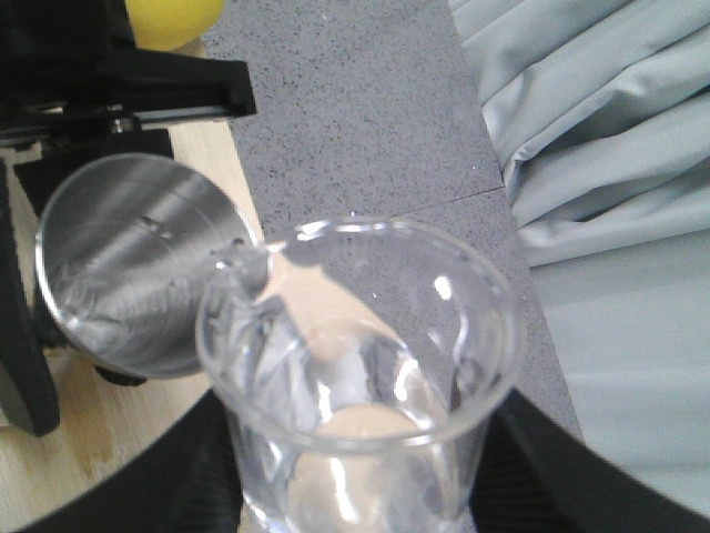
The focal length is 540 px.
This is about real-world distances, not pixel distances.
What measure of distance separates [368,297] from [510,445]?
0.123 ft

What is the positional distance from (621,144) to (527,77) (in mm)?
114

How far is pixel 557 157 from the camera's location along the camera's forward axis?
1.680ft

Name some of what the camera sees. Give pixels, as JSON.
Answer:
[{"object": "glass beaker", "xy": [361, 378]}]

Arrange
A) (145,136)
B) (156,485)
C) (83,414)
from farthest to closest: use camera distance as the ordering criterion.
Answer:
(83,414)
(145,136)
(156,485)

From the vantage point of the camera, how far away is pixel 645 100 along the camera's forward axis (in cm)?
43.4

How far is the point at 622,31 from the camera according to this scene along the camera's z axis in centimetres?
44.3

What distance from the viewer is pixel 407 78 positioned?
18.12 inches

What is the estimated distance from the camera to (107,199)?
11.5 centimetres

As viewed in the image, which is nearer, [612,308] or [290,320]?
[290,320]

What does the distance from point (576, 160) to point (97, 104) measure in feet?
1.425

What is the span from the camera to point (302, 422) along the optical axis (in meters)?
0.109

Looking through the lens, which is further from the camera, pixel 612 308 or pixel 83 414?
pixel 612 308

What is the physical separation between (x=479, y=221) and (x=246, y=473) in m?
0.421

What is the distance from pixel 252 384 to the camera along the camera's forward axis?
104 mm

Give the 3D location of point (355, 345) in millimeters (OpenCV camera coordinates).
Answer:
(-1, 18, 108)

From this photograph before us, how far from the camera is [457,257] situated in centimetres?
9.9

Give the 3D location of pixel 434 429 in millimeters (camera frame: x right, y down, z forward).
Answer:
(12, 27, 84)
